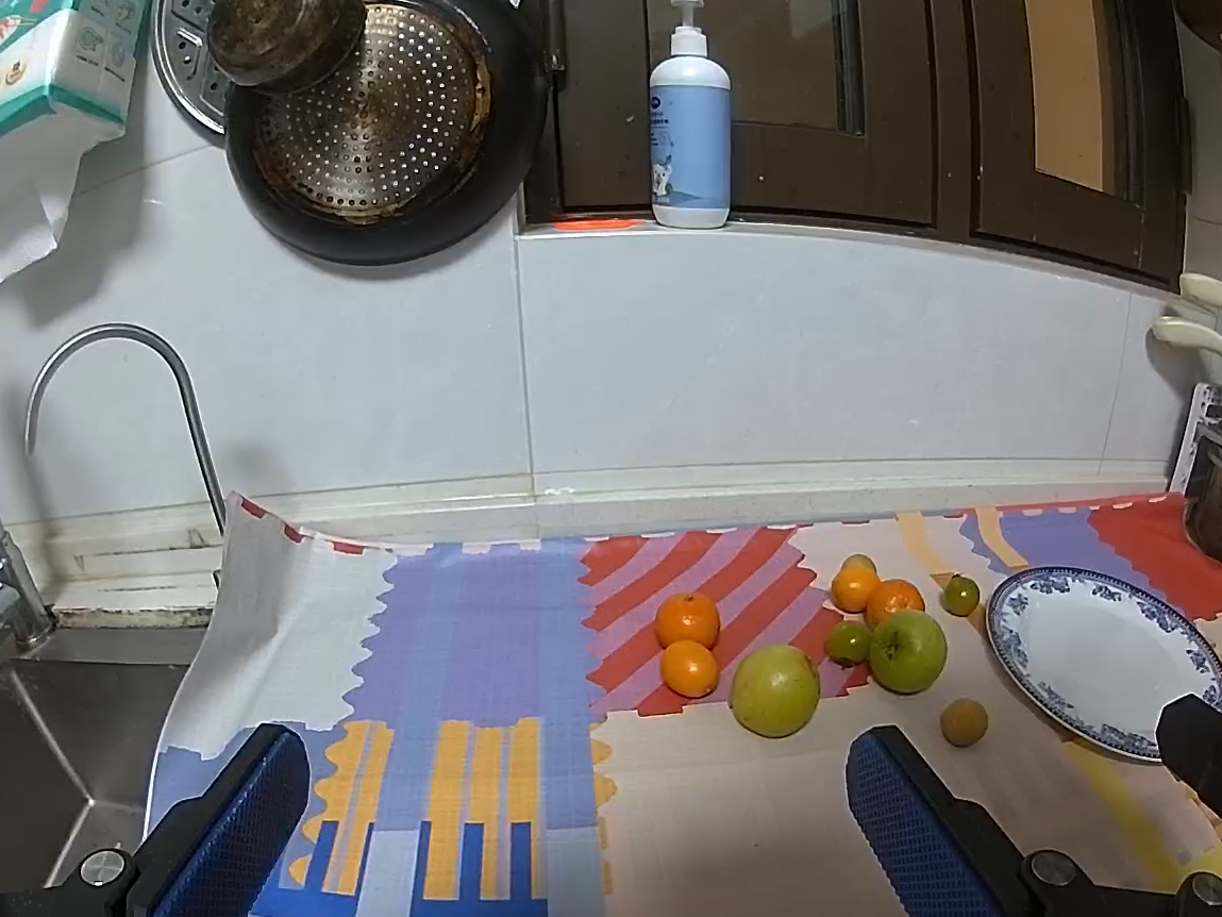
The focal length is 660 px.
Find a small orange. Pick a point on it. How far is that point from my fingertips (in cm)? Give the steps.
Where the fingertips would meet: pixel (576, 715), depth ≈ 13.1 cm
Small orange: pixel (688, 616), depth ≈ 39.2 cm
Forward = object depth - fingertip depth = 39.2 - 13.1 = 26.1 cm
Right of the fingertips ≈ 6.7 cm
Down from the fingertips ≈ 0.9 cm
Distance = √(forward² + right² + down²) = √(26.1² + 6.7² + 0.9²) = 27.0 cm
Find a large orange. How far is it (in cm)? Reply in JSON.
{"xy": [889, 596], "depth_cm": 39.2}
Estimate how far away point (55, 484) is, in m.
0.48
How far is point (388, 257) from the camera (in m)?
0.41
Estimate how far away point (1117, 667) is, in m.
0.34
